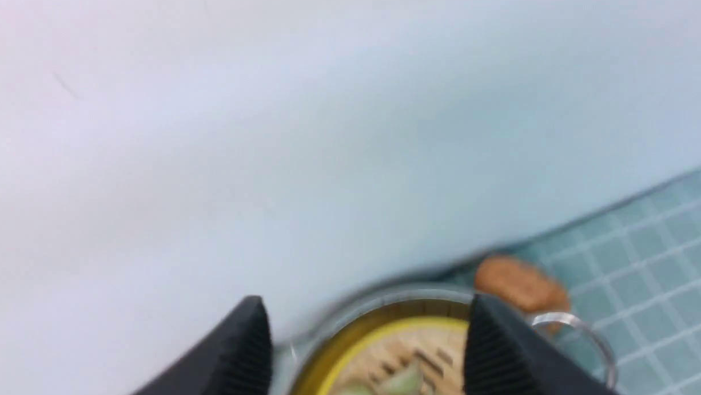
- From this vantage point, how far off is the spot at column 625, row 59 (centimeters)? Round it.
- 33 centimeters.
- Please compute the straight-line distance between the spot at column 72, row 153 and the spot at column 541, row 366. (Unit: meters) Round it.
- 0.20 meters.
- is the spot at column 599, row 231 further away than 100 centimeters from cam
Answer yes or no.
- No.
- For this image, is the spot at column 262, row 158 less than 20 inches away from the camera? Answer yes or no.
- Yes.
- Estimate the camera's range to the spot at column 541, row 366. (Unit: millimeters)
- 83 millimeters.
